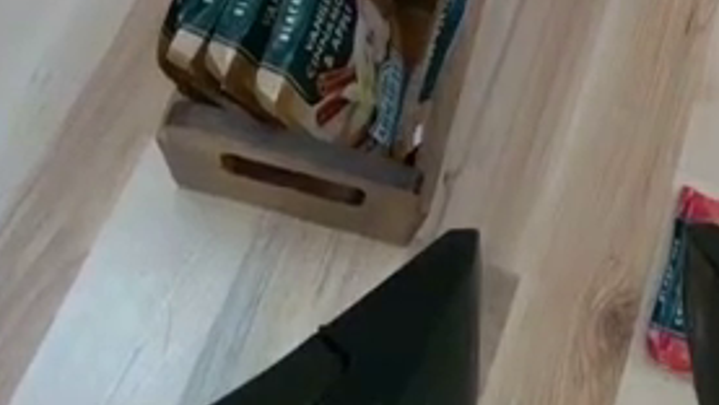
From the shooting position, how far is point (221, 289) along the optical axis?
0.918 feet

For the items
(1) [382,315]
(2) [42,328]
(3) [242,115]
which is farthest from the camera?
(2) [42,328]

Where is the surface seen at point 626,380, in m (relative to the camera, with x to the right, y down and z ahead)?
(0.090, 0.060, 0.279)

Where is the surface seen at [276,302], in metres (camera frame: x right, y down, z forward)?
(-0.025, 0.031, 0.280)

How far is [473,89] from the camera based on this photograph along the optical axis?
0.993 ft

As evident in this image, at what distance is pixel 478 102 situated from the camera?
0.990 ft

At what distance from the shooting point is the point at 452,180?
293 millimetres

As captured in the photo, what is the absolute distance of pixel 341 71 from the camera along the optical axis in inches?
9.56

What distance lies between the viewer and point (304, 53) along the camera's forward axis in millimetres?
228

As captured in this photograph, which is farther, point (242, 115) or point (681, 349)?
point (681, 349)

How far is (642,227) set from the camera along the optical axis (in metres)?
0.293

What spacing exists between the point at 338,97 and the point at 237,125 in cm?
3.2

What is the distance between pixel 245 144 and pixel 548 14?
0.472ft

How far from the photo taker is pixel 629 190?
29.6 cm

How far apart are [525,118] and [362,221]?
0.076 metres

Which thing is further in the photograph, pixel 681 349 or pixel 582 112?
pixel 582 112

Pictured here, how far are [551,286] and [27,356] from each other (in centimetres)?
16.3

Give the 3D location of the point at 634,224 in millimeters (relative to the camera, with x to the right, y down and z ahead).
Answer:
(99, 8, 293)

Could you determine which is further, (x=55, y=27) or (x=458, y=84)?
(x=55, y=27)

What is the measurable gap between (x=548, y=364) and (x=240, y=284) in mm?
104

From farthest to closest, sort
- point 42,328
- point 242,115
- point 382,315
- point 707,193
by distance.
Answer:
1. point 707,193
2. point 42,328
3. point 242,115
4. point 382,315

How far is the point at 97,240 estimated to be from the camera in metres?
0.282

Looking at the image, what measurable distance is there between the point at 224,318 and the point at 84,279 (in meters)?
0.044
